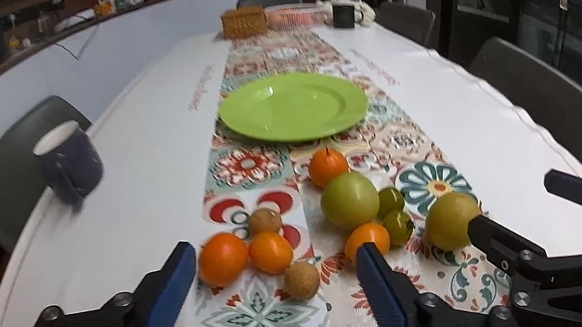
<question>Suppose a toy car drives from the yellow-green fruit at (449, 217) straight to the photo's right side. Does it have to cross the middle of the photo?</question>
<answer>no</answer>
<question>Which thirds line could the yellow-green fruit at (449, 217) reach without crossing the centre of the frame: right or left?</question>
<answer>right</answer>
